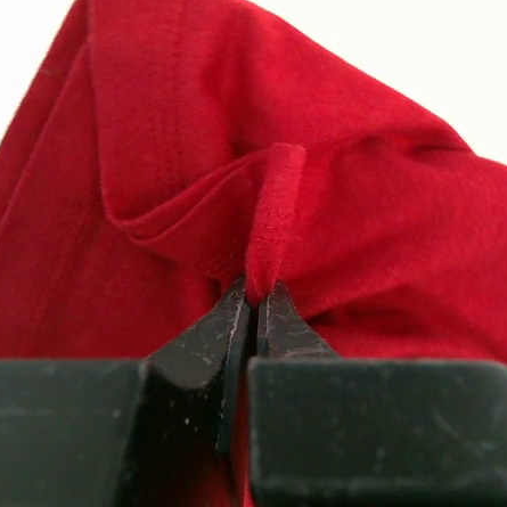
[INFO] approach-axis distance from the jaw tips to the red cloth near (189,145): 32 millimetres.
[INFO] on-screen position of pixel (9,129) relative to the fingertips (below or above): Above.
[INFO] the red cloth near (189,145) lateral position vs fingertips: 23 millimetres left.
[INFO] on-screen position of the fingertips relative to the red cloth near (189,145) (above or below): Below.
